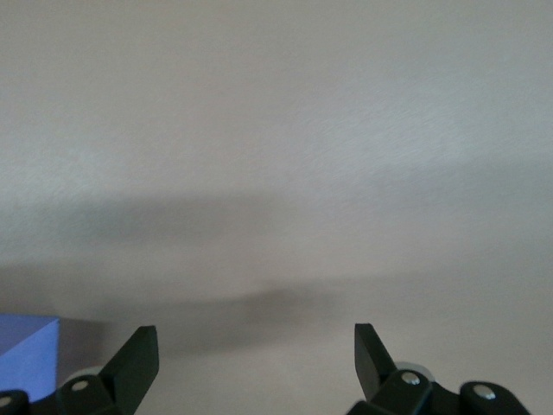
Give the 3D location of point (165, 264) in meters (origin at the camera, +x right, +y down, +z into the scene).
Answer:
(-0.075, 0.037, 0.221)

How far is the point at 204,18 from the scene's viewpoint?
211 millimetres

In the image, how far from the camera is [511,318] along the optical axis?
0.235 m

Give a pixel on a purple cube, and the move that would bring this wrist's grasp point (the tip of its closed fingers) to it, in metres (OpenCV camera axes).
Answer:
(27, 355), offset (-0.139, 0.028, 0.034)

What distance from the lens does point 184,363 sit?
22.7 cm

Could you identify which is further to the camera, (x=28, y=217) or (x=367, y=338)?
(x=28, y=217)

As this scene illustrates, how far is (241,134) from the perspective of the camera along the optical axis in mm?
216

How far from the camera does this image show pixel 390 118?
0.722 feet

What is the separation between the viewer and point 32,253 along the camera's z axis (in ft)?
0.713

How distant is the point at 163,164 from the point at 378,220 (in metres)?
0.147

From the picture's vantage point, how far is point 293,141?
21.8cm

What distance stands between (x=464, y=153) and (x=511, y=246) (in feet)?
0.242

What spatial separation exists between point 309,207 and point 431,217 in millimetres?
84

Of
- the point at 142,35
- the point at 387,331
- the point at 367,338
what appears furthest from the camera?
the point at 387,331

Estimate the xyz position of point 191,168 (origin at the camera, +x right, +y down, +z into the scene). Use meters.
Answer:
(-0.056, -0.026, 0.217)

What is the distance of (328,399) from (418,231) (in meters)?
0.133

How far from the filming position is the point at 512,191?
228mm

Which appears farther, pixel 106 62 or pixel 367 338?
pixel 106 62
